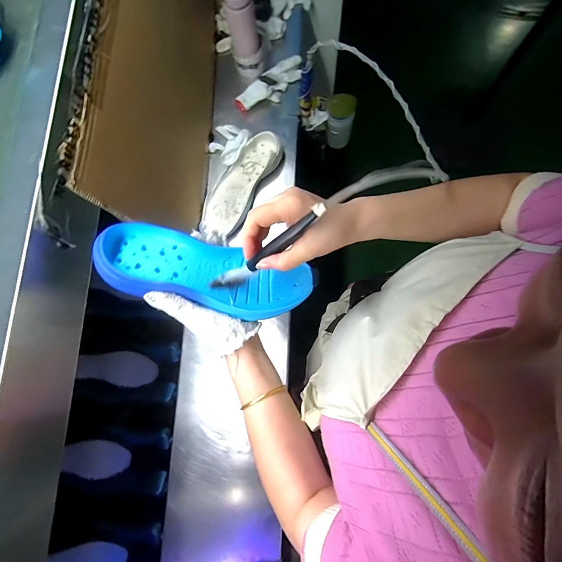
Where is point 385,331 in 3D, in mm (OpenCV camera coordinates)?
(94, 45, 280)

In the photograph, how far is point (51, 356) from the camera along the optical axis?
776 mm

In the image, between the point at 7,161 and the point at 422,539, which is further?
the point at 7,161

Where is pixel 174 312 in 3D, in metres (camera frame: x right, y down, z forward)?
(-0.118, 0.035, 0.350)

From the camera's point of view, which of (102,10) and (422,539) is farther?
(102,10)

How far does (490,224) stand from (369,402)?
23.5 cm

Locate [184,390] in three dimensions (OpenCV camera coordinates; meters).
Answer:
(-0.208, 0.237, 0.681)

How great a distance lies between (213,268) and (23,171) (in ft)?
0.694

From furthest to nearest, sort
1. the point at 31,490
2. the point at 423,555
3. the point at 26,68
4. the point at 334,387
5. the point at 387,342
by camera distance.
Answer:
the point at 31,490 → the point at 26,68 → the point at 334,387 → the point at 387,342 → the point at 423,555

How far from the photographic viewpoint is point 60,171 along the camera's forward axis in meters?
0.342

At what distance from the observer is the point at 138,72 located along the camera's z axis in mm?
564

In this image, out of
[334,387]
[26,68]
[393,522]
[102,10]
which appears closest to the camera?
[393,522]

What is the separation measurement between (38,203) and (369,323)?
0.351m

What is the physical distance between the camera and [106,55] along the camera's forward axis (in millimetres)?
400

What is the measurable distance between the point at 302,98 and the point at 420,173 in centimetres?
54.0

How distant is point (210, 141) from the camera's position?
31.74 inches

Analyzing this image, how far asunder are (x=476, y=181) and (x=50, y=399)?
966 millimetres

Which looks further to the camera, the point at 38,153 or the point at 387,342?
the point at 38,153

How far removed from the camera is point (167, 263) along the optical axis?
366 mm

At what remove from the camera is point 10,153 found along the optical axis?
1.072 feet

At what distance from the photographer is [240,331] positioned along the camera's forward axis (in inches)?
14.52

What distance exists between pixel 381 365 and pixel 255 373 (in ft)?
0.524

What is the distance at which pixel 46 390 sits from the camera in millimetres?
762
